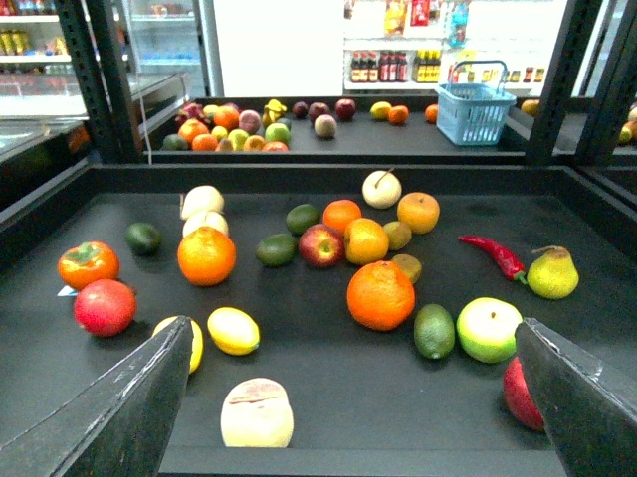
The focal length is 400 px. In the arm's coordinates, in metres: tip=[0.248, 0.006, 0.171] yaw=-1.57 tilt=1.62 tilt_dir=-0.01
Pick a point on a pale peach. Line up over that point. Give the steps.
Pale peach: at (257, 411)
Going straight down, the gripper lands: below the picture
Error right in the picture ≈ -0.079 m
Error up in the picture ≈ 0.206 m
Picture right, in the arm's axes = (cos(yaw), sin(yaw)) = (cos(-1.57), sin(-1.57)) = (0.001, -1.000)
Picture up, in the arm's axes = (-sin(yaw), cos(yaw)) = (1.000, 0.001)
Move = error right × picture right + error up × picture up = -0.079 × (0.001, -1.000) + 0.206 × (1.000, 0.001) = (0.206, 0.079) m
New position = tip + move = (0.248, 0.006) + (0.206, 0.079) = (0.454, 0.085) m
Distance to move = √(0.206² + 0.079²) = 0.221 m
Already lined up (within 0.02 m)? 0.221 ≥ 0.02, so no
